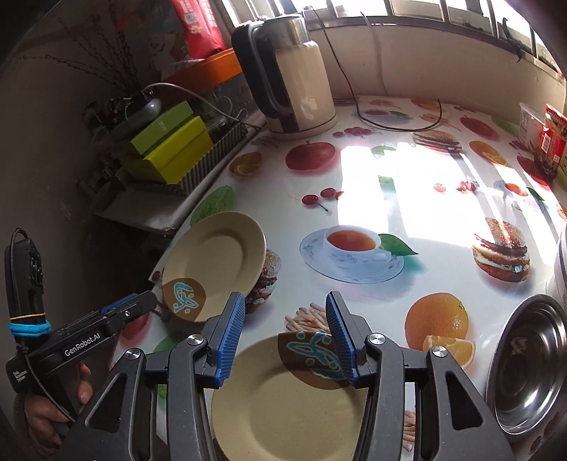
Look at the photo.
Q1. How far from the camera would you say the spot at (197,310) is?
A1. I'd estimate 214 millimeters.

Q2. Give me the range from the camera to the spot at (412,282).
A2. Depth: 176 millimeters.

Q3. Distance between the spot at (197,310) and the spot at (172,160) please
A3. approx 316 millimeters

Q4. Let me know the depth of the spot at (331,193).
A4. About 272 millimeters.

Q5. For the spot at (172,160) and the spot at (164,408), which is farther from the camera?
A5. Probably the spot at (172,160).

